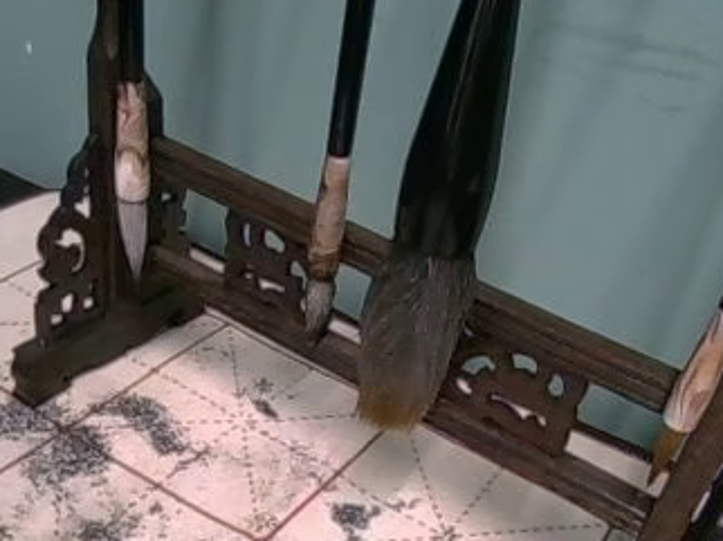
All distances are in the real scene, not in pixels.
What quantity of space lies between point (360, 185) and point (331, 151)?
0.489ft

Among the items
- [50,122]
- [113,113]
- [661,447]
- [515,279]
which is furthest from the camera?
[50,122]

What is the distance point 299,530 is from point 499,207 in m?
0.165

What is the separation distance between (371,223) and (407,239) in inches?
6.93

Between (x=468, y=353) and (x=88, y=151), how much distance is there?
0.160 meters

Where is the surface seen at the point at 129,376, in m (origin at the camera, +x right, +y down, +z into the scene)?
(-0.101, 0.046, 0.380)

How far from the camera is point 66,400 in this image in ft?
1.185

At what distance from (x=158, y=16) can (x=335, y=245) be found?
8.30 inches

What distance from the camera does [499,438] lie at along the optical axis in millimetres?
286

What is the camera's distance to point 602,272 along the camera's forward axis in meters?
0.377

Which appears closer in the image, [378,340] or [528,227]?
[378,340]

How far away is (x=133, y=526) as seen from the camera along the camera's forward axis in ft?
1.012

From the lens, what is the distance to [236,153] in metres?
0.449

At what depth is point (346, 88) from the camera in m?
0.261

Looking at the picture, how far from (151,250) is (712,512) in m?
0.223

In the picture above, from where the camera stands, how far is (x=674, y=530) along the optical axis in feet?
0.828

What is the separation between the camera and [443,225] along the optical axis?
0.243 m

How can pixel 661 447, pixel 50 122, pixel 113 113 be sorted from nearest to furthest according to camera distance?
1. pixel 661 447
2. pixel 113 113
3. pixel 50 122

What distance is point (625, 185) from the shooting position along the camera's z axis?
35.9 centimetres

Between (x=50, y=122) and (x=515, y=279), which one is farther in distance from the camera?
(x=50, y=122)

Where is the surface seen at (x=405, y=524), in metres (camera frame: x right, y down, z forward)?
(0.017, 0.096, 0.327)

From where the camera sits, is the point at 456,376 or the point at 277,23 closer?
the point at 456,376

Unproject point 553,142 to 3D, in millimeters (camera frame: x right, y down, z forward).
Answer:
(78, -51, 367)
